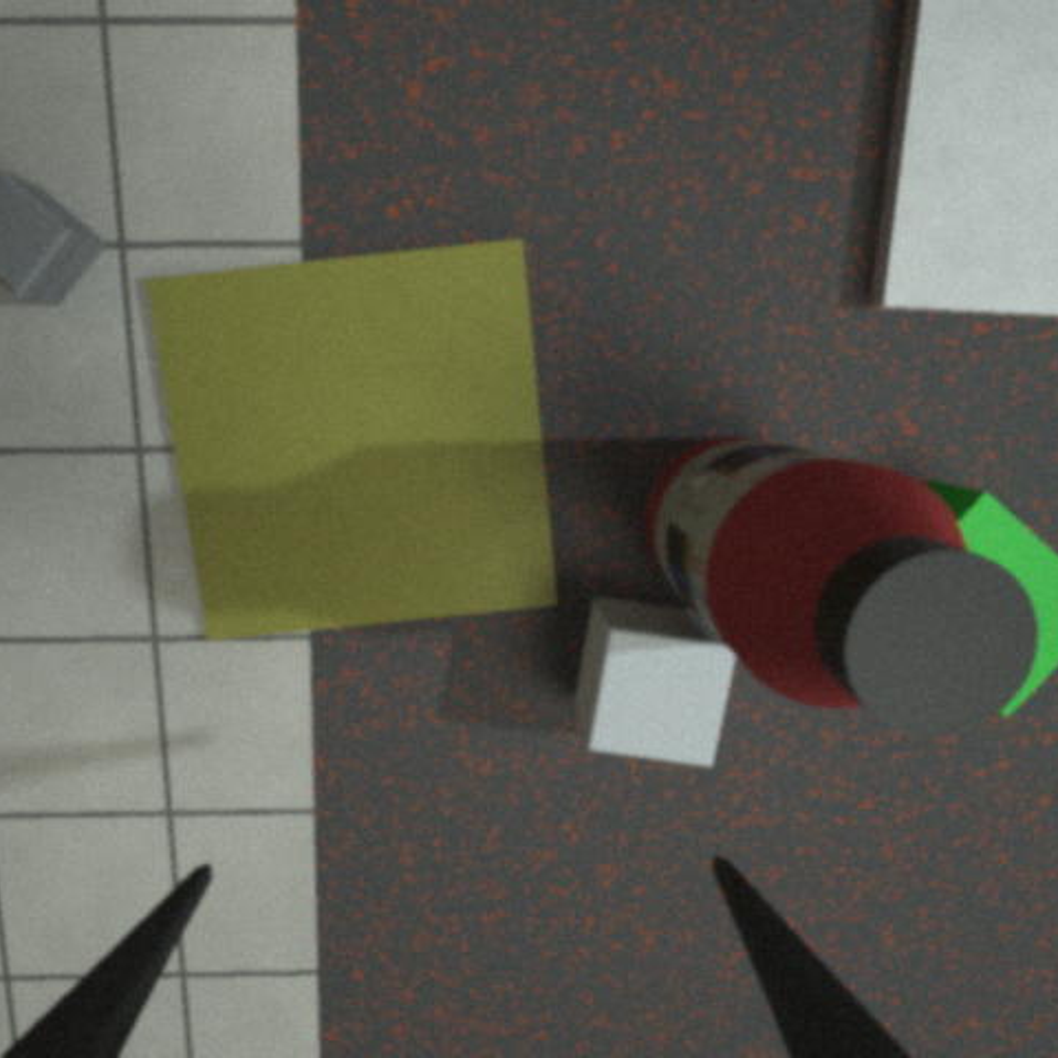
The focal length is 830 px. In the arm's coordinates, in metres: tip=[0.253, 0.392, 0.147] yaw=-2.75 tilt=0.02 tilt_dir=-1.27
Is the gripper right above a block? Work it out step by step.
Block: pixel (653, 682)
Spot straight below the gripper: (473, 687)
Error right in the picture ≈ 0.047 m
Error up in the picture ≈ 0.013 m
Picture right, in the arm's axes = (cos(yaw), sin(yaw)) = (cos(-2.75), sin(-2.75)) = (-0.924, -0.382)
Picture up, in the arm's axes = (-sin(yaw), cos(yaw)) = (0.382, -0.924)
Move = error right * picture right + error up * picture up = 0.047 * (-0.924, -0.382) + 0.013 * (0.382, -0.924) = (-0.038, -0.030) m
Target = tip + move = (0.253, 0.392) + (-0.038, -0.030) = (0.215, 0.362) m
Distance to move = sqrt((-0.038)^2 + (-0.030)^2) = 0.048 m
Lined up (within 0.02 m)? 0.048 >= 0.02, so no
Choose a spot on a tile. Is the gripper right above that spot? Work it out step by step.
Tile: pixel (358, 437)
Spot straight below the gripper: (473, 687)
Error right in the picture ≈ -0.031 m
Error up in the picture ≈ 0.075 m
Picture right, in the arm's axes = (cos(yaw), sin(yaw)) = (cos(-2.75), sin(-2.75)) = (-0.924, -0.382)
Picture up, in the arm's axes = (-sin(yaw), cos(yaw)) = (0.382, -0.924)
Move = error right * picture right + error up * picture up = -0.031 * (-0.924, -0.382) + 0.075 * (0.382, -0.924) = (0.057, -0.057) m
Target = tip + move = (0.253, 0.392) + (0.057, -0.057) = (0.310, 0.335) m
Distance to move = sqrt(0.057^2 + (-0.057)^2) = 0.081 m
Lined up (within 0.02 m)? 0.081 >= 0.02, so no
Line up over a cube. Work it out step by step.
Cube: pixel (27, 239)
Spot straight below the gripper: (473, 687)
Error right in the picture ≈ -0.107 m
Error up in the picture ≈ 0.126 m
Picture right, in the arm's axes = (cos(yaw), sin(yaw)) = (cos(-2.75), sin(-2.75)) = (-0.924, -0.382)
Picture up, in the arm's axes = (-sin(yaw), cos(yaw)) = (0.382, -0.924)
Move = error right * picture right + error up * picture up = -0.107 * (-0.924, -0.382) + 0.126 * (0.382, -0.924) = (0.147, -0.076) m
Target = tip + move = (0.253, 0.392) + (0.147, -0.076) = (0.400, 0.316) m
Distance to move = sqrt(0.147^2 + (-0.076)^2) = 0.165 m
Lined up before the move (within 0.02 m)? 0.165 >= 0.02, so no
